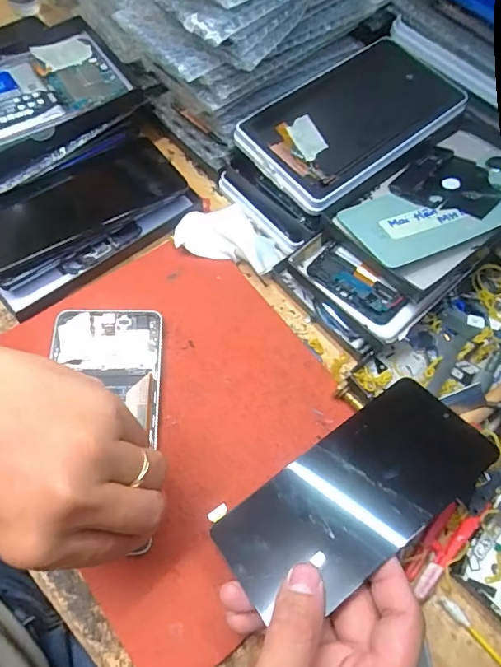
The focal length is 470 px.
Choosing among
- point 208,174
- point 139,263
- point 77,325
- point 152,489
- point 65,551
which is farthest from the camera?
point 208,174

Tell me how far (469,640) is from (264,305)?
0.247 meters

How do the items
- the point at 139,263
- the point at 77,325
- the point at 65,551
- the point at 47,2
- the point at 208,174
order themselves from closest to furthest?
the point at 65,551 < the point at 77,325 < the point at 139,263 < the point at 208,174 < the point at 47,2

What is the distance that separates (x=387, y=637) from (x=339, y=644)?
29 mm

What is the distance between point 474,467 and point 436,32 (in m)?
0.330

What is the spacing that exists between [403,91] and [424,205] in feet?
0.358

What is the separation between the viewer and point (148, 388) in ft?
1.028

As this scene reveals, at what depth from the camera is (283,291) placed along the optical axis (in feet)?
1.206

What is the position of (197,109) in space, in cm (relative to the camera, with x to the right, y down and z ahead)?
(-4.1, -17.3, 36.2)

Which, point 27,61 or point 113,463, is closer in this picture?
point 113,463

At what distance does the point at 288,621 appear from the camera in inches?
8.32

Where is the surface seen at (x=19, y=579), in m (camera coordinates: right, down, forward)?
(-0.203, 0.216, 0.413)

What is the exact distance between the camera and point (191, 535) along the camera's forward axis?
0.926 feet

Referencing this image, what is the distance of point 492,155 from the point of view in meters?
0.376

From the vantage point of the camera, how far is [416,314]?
33.0 cm

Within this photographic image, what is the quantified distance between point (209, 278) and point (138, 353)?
0.270 ft

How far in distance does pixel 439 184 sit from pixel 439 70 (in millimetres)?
98

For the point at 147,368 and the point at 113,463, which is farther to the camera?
the point at 147,368

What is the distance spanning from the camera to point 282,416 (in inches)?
12.59

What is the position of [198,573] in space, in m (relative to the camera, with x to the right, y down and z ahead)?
(-0.030, 0.140, 0.273)

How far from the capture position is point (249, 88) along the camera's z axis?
358 mm

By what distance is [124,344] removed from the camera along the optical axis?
33.1 centimetres

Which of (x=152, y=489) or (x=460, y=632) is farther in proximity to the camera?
(x=460, y=632)
